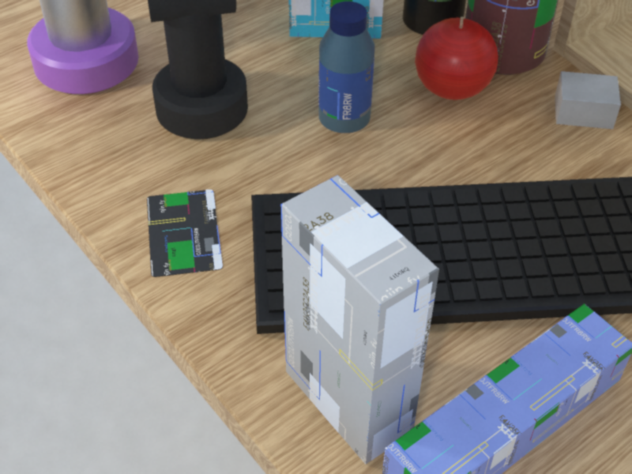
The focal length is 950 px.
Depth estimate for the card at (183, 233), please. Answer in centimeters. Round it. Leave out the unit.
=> 74
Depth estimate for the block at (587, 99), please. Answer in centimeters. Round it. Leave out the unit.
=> 81
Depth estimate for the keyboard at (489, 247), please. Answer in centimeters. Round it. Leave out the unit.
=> 72
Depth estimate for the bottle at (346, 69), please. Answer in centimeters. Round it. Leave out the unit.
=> 77
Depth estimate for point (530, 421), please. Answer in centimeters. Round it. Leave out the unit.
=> 59
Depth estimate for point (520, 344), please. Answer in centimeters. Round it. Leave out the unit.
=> 68
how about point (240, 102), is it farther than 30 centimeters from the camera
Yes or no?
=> Yes.
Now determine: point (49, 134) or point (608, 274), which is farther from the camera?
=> point (49, 134)
